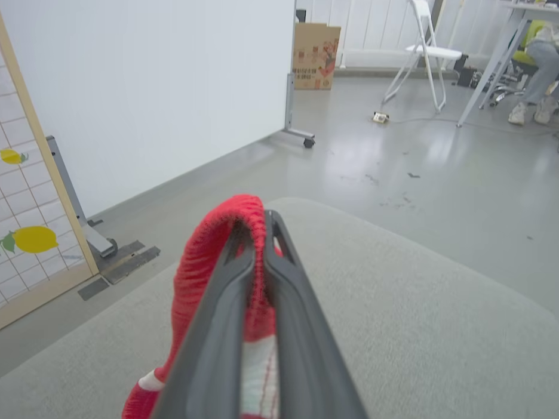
Give the depth of the spot at (553,122) relative to the camera.
A. 133cm
B. 412cm
C. 234cm
D. 724cm
C
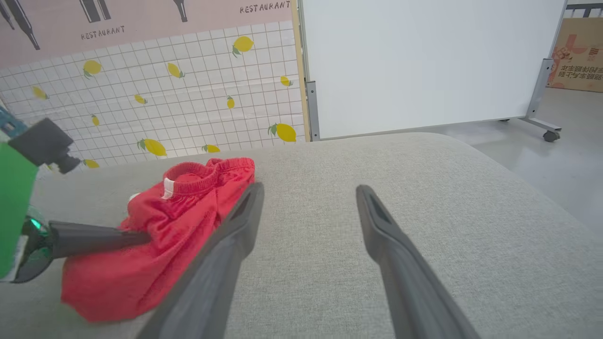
Give the depth of the lemon-patterned wall @ (165,93) relative to the camera.
A. 91cm
B. 59cm
A
